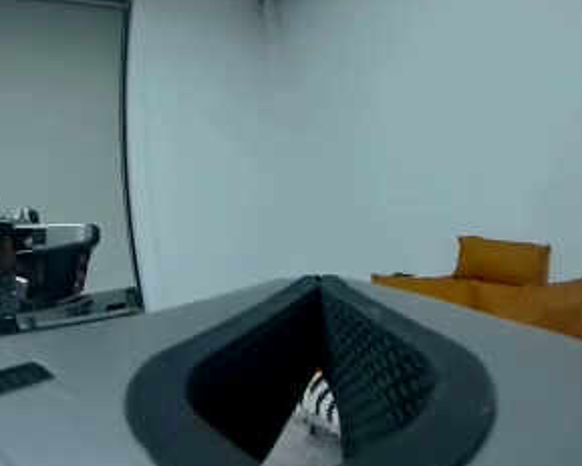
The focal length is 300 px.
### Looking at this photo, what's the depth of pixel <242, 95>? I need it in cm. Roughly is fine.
Roughly 183 centimeters.

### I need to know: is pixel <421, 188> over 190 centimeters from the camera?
Nope

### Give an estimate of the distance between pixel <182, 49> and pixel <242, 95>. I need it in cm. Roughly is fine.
Roughly 48 centimeters in a straight line.

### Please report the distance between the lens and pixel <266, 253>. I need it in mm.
Its depth is about 2005 millimeters.

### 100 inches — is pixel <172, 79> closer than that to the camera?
Yep

